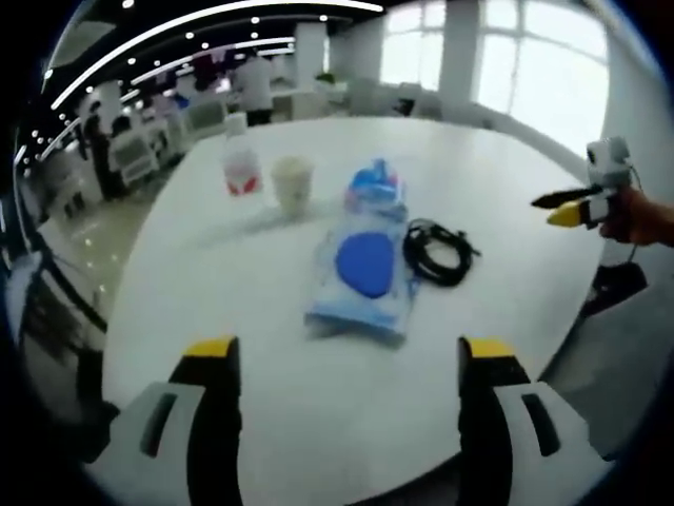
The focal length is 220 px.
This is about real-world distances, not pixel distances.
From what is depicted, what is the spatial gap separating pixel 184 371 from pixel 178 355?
0.573 ft

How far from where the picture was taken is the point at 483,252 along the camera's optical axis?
0.315 m

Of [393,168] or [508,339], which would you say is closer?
[508,339]

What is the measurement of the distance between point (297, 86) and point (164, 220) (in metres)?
4.075

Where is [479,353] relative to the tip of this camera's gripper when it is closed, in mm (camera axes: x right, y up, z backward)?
(63, 3, 43)

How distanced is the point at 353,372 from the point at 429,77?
377.3cm

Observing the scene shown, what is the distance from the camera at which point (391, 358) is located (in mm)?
199

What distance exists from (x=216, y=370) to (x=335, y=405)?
0.446 ft

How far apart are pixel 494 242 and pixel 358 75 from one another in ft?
15.491

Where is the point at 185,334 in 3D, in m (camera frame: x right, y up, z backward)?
(-0.184, -0.099, -0.196)

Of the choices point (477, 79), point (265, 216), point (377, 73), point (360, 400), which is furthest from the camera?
point (377, 73)

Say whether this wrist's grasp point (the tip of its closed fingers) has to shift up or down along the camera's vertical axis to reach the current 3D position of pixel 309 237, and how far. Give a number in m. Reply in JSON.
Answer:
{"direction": "up", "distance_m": 0.066}

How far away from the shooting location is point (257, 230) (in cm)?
33.3

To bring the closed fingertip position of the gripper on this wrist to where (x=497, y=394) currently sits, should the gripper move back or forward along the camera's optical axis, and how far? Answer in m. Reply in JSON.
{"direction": "back", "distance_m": 0.069}

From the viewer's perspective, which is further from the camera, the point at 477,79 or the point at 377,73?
the point at 377,73

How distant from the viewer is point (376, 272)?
0.266m

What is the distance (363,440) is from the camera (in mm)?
139

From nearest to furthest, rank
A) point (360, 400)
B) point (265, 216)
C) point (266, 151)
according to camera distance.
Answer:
point (360, 400) < point (265, 216) < point (266, 151)

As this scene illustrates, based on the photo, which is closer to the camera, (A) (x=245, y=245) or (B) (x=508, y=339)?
(B) (x=508, y=339)

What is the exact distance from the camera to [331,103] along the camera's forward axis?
266.7 cm

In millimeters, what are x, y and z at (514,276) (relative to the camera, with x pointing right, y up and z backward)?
(263, -44, -277)

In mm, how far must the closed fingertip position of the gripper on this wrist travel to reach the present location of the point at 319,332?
103

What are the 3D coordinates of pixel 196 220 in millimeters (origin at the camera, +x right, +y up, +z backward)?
(-278, 52, -348)

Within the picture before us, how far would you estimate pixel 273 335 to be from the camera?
0.211 meters

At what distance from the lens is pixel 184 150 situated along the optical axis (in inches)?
96.56

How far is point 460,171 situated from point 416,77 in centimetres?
341.3

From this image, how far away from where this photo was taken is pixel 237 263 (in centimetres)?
28.1
